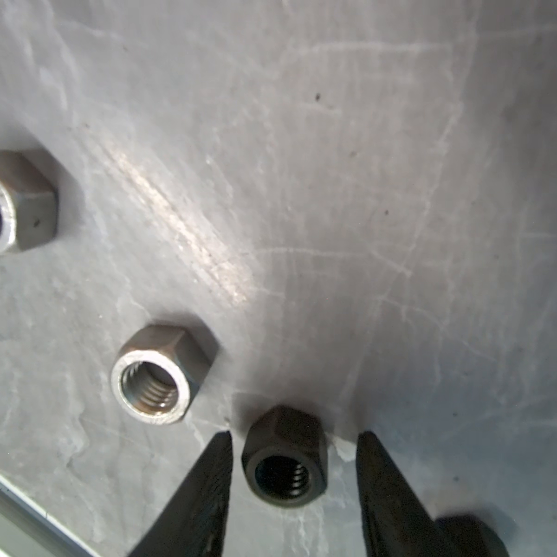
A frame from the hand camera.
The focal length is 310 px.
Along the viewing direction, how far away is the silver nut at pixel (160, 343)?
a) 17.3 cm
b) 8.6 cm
b)
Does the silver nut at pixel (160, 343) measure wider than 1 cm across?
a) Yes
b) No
a)
